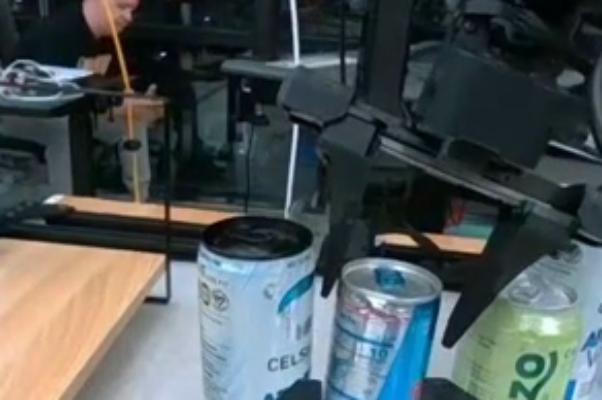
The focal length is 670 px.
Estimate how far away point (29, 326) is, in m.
0.444
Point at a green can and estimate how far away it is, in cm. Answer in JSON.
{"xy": [516, 353], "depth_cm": 35.8}
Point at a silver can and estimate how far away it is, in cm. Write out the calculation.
Position in the image: (254, 252)
Edge pixels: (201, 337), (310, 337)
Apparent size = 310 - 201 = 109 px
Actual size: about 5.3 cm
Depth = focal length * actual size / apparent size = 670 * 5.3 / 109 = 32.6 cm
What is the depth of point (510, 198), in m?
0.317
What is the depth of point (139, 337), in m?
0.534
